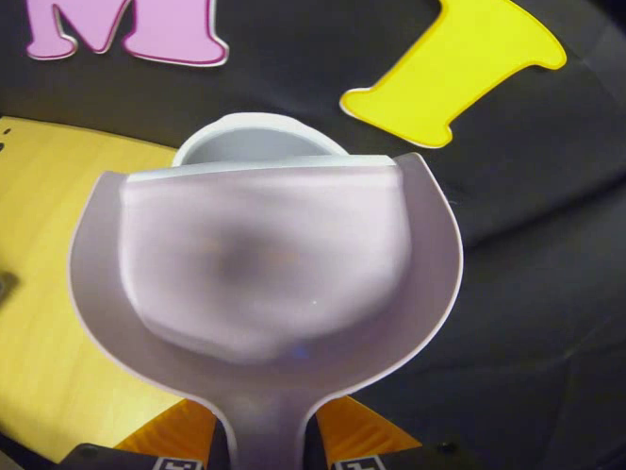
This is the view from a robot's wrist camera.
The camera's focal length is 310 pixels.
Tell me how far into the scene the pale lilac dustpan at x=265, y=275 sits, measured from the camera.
0.169 meters

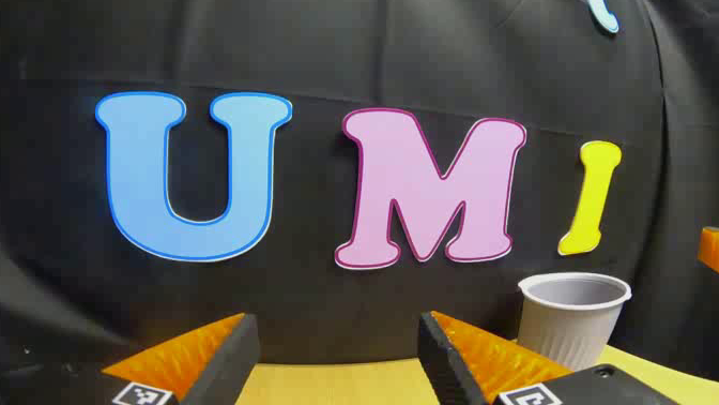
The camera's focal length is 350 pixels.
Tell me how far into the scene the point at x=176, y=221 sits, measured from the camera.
0.438 meters

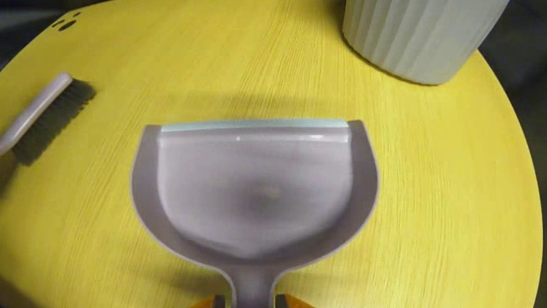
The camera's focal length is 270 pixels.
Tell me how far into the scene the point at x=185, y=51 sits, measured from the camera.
0.323 meters

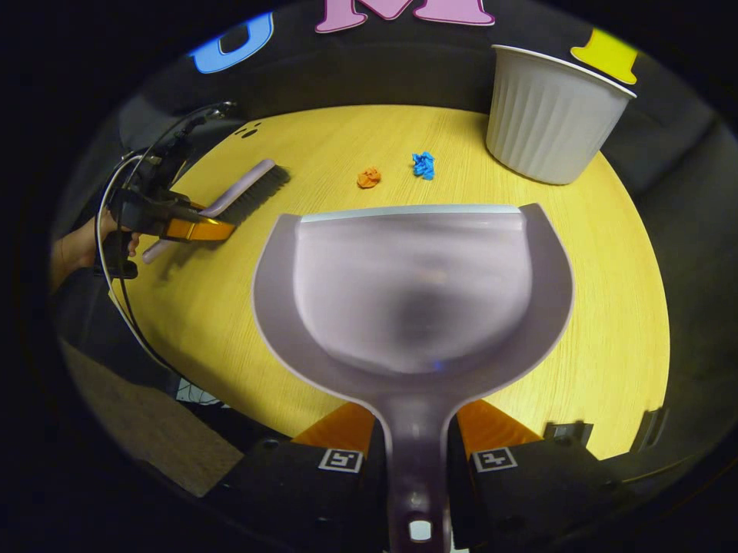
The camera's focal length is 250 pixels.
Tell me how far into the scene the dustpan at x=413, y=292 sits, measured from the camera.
0.174 meters

